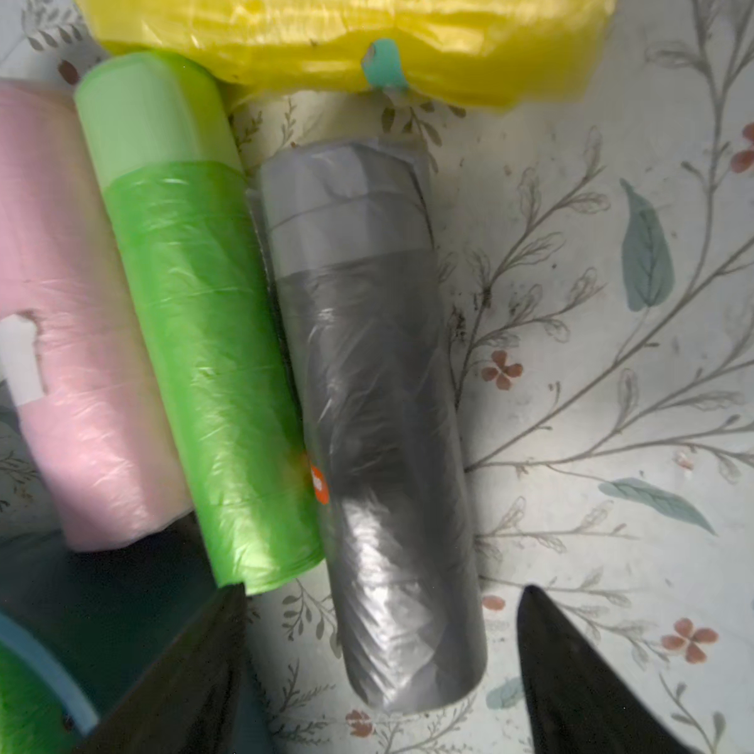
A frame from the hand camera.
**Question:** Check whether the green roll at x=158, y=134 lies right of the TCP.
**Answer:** nope

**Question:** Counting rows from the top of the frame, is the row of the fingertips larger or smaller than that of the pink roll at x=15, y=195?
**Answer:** The row number is larger for the fingertips.

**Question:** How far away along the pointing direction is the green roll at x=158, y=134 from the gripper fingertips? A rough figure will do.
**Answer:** Approx. 7 centimeters.

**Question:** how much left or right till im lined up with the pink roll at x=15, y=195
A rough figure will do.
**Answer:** That's 10 centimeters left.

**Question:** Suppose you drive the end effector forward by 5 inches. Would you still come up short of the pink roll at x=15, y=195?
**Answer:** nope

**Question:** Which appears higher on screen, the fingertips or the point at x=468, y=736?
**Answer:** The fingertips are higher in the photo.

